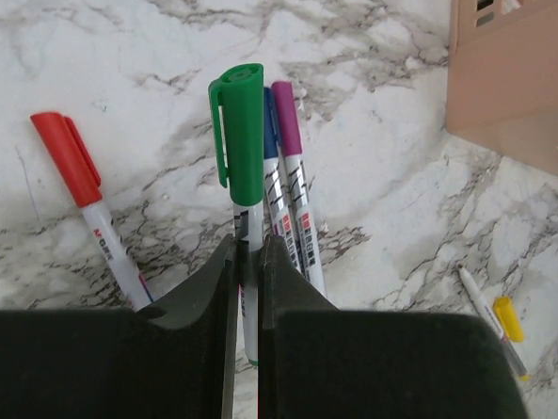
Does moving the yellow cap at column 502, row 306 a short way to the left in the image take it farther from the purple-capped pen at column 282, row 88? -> no
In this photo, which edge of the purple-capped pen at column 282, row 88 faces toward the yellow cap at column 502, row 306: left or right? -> right
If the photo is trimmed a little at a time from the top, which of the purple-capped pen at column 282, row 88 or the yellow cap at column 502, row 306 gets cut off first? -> the purple-capped pen
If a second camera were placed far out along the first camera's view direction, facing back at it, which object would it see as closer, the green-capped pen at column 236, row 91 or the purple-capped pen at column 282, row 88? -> the purple-capped pen
